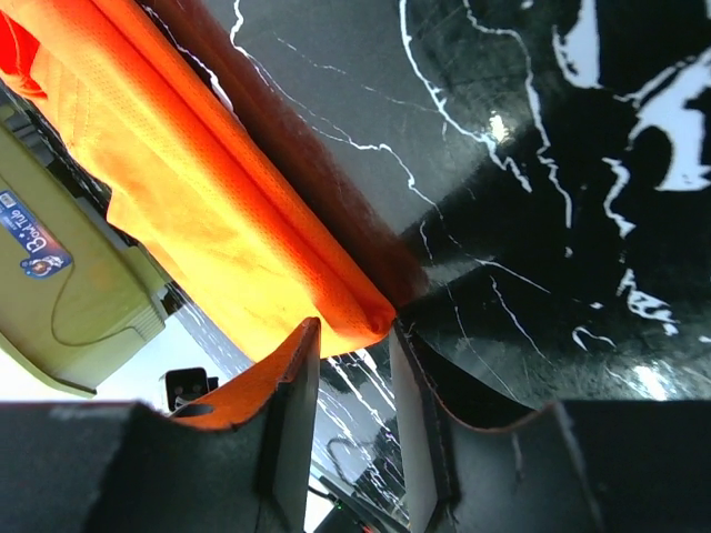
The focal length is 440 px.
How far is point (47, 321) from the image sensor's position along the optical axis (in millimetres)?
469

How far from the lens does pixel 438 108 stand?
81 millimetres

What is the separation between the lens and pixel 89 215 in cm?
53.2

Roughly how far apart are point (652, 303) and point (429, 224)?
48 mm

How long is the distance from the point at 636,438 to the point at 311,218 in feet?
0.378

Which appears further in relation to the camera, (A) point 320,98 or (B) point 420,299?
(B) point 420,299

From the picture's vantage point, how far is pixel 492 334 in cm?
11.4

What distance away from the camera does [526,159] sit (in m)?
0.075

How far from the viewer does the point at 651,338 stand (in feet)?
0.260

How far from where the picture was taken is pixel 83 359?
0.512 metres

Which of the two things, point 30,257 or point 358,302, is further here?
point 30,257

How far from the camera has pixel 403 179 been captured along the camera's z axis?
3.97 inches

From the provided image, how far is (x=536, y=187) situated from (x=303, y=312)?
0.117m

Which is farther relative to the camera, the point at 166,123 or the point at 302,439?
the point at 166,123

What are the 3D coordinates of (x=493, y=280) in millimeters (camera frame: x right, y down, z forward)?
(31, 2, 101)

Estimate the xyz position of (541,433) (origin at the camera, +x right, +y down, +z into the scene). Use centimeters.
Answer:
(1.5, 1.4, 3.6)

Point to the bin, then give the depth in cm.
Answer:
[67, 300], 48.3 cm

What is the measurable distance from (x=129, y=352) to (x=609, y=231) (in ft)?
2.207
